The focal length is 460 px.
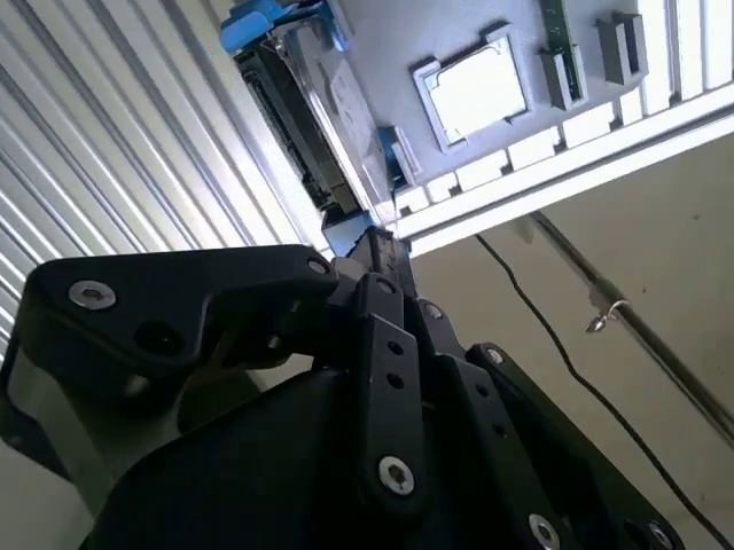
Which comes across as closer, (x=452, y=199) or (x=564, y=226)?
(x=452, y=199)

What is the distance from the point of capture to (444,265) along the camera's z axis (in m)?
1.316

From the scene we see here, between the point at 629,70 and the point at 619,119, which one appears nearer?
the point at 629,70

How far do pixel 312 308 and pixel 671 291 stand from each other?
5.307 ft

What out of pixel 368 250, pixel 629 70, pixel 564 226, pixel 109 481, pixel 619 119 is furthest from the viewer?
pixel 564 226

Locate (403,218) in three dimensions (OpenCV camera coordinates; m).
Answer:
(0.029, -0.042, 0.351)

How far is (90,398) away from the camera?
0.226ft

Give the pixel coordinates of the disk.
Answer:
(338, 103)

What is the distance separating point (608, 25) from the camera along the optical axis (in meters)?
0.269

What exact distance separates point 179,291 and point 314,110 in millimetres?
98

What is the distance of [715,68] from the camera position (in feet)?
0.966

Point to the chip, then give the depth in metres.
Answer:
(476, 91), 0.284 metres

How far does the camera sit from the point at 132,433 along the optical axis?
69 mm

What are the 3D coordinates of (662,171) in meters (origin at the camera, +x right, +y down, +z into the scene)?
(0.778, -0.266, 1.177)

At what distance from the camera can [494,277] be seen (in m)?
1.351

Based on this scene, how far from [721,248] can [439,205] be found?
1.396 meters

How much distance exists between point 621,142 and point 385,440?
12.94 inches

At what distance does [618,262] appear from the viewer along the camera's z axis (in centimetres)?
133.8

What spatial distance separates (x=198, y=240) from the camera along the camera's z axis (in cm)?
36.3
